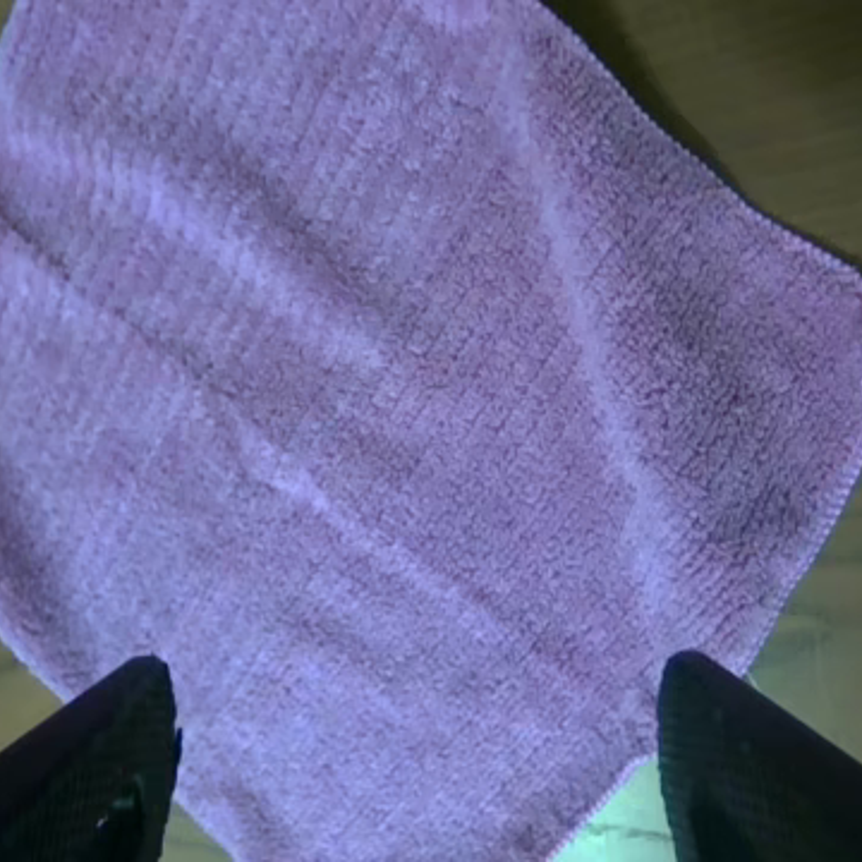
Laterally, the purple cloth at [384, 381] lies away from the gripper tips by 0.008 m left.
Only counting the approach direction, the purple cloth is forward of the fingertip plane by 0.151 m.
